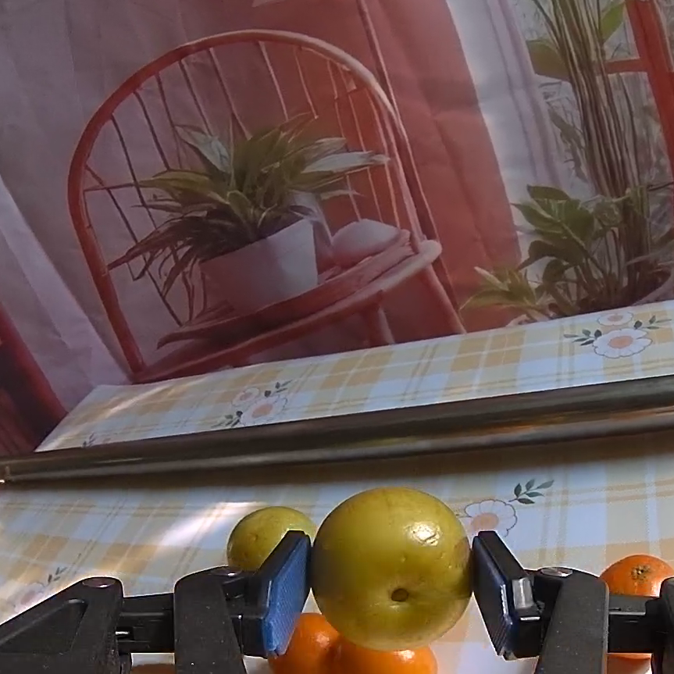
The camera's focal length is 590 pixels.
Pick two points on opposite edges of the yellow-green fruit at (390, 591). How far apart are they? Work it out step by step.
True size ≈ 3.8 cm
Edge pixels: (390, 487), (390, 650)
Apparent size = 650 − 487 = 163 px
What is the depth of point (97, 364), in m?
0.67
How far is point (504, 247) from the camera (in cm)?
77.1
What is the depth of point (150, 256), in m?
0.63
